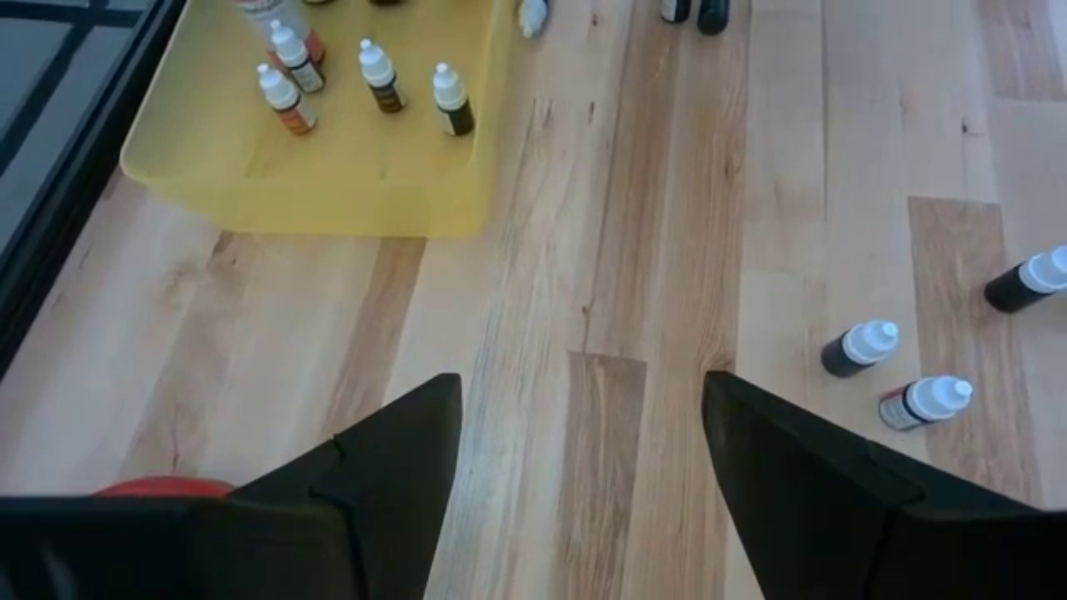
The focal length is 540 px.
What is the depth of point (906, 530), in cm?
5.5
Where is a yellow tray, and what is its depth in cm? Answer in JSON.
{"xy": [287, 194], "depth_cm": 27.3}
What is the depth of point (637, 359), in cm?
27.5
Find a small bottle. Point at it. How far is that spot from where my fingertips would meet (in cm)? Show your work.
Where the fingertips would meet: at (587, 399), depth ≈ 11.0 cm
Small bottle: at (924, 402), depth ≈ 22.4 cm
Forward = object depth - fingertip depth = 22.4 - 11.0 = 11.4 cm
Right of the fingertips ≈ 15.2 cm
Down from the fingertips ≈ 2.2 cm
Straight-line distance = √(forward² + right² + down²) = √(11.4² + 15.2² + 2.2²) = 19.1 cm
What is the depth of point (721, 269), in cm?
28.8
